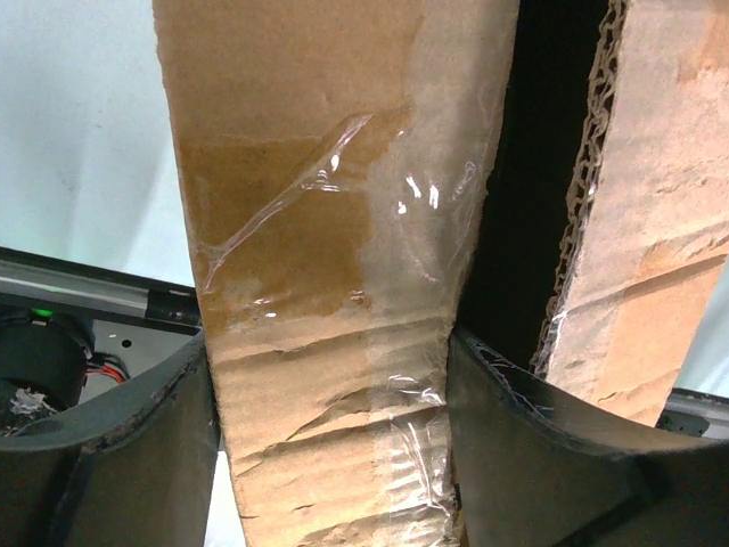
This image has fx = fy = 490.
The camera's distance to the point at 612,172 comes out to 106 mm.
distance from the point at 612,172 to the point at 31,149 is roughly 278 mm
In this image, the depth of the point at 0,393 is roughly 195 mm.
